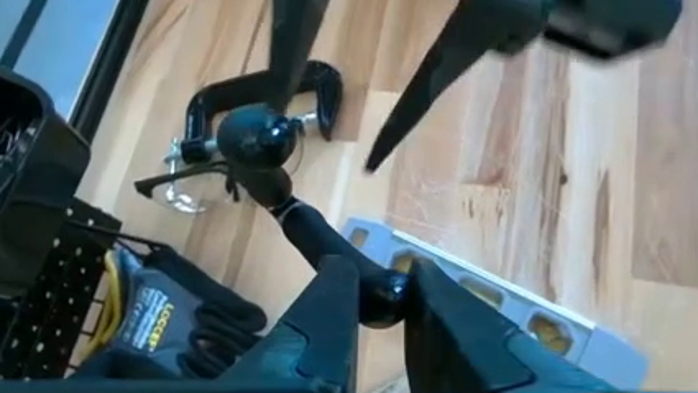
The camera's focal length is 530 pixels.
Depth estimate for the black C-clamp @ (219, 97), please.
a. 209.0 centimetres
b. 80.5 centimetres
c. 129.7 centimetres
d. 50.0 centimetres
d.

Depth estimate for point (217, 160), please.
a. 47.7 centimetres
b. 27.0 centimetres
a.

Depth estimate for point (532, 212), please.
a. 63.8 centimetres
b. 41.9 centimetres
b.

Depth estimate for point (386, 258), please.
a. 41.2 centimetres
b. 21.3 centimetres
a.

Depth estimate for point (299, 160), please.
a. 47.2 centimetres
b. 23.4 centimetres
a.

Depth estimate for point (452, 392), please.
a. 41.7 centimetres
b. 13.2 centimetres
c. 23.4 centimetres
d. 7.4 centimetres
d.

